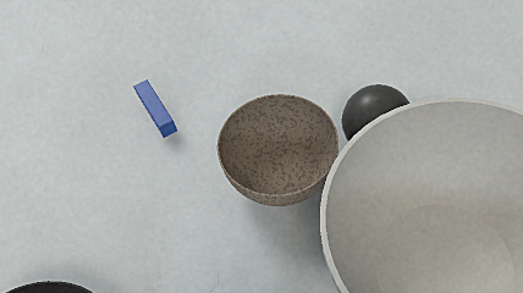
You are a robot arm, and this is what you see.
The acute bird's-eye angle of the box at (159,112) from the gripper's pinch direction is 57 deg.
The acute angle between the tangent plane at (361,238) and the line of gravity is 37 deg.
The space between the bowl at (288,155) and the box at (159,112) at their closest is 2 inches.
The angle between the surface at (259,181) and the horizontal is 1 deg.
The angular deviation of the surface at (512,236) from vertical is 41 deg.
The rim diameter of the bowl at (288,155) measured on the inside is 3 inches.
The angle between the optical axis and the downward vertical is 34 deg.
